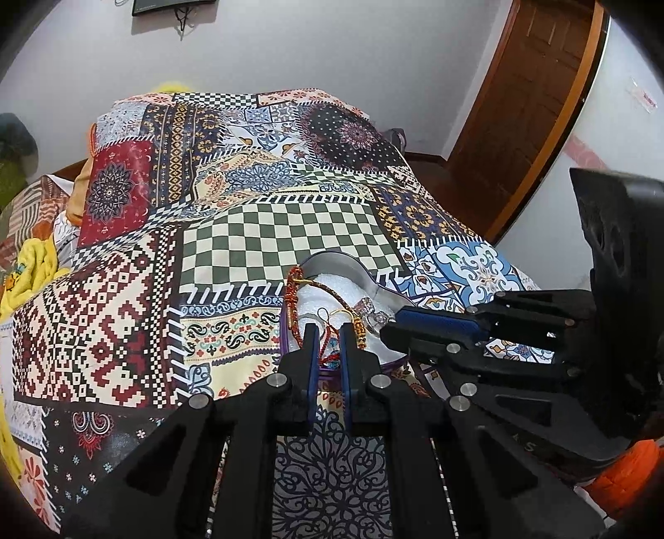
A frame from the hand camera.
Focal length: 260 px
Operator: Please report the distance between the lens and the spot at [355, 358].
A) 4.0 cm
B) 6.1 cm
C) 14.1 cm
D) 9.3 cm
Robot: D
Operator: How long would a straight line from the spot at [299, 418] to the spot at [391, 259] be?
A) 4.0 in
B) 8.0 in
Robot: B
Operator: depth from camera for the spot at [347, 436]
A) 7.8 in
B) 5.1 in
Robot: B
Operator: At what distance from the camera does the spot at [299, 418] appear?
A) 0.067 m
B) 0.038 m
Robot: A
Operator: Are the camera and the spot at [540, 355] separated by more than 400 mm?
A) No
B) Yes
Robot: A
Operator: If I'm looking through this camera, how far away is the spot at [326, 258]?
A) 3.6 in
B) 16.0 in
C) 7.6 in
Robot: C
